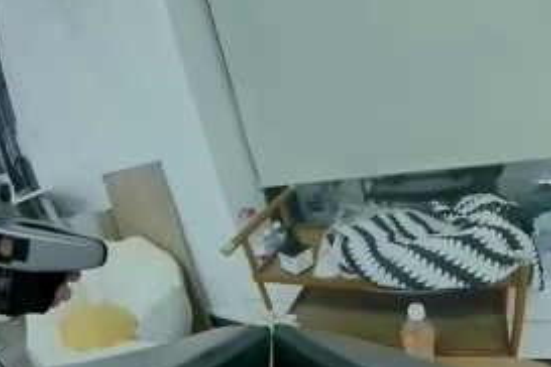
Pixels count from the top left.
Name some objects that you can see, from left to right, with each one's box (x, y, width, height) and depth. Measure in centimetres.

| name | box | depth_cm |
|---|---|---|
| brown wooden board | [103, 161, 107, 170] | 157.3 |
| wooden bench | [222, 186, 309, 171] | 68.0 |
| clothes pile | [325, 194, 218, 96] | 53.2 |
| plastic bottle | [402, 302, 34, 59] | 52.5 |

